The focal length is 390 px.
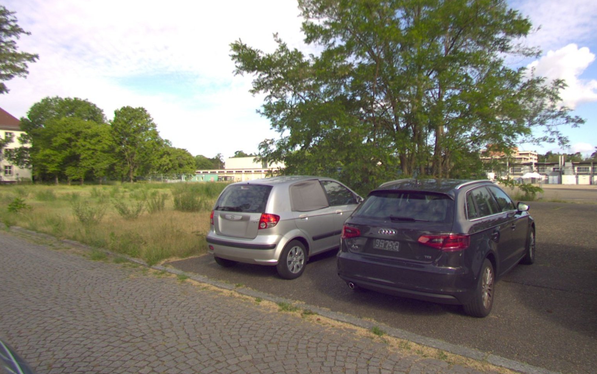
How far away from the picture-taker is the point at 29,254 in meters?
8.43

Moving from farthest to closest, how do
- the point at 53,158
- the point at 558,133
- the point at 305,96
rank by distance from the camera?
the point at 53,158 → the point at 558,133 → the point at 305,96

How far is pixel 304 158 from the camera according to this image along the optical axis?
1114 centimetres

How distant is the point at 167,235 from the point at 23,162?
8522 cm

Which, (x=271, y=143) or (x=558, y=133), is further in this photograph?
(x=558, y=133)

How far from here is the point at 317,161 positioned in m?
9.35

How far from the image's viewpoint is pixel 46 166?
63.5 meters

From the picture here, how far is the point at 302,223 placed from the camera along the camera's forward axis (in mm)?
5826

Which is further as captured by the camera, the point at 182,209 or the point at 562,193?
the point at 562,193

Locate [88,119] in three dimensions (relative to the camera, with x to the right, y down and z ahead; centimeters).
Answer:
(-4230, -1334, 8083)

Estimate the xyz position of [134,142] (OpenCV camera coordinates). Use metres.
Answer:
(-22.72, -6.05, 55.27)

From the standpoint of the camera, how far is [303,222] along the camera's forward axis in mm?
5847

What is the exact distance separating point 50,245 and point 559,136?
16.3 metres

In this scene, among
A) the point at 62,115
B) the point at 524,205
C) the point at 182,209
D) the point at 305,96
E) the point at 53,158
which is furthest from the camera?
the point at 62,115

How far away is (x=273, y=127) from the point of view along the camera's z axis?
44.5 ft

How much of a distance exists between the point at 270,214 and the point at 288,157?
5925 millimetres

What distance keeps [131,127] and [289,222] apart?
55331 millimetres

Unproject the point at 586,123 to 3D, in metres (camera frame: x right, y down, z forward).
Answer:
(10.21, -2.17, 13.08)

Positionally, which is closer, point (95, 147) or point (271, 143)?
point (271, 143)

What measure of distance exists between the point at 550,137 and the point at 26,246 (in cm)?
1535

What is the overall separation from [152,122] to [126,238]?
54.9m

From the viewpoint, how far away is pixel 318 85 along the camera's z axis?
33.9ft

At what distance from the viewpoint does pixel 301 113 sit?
30.7ft
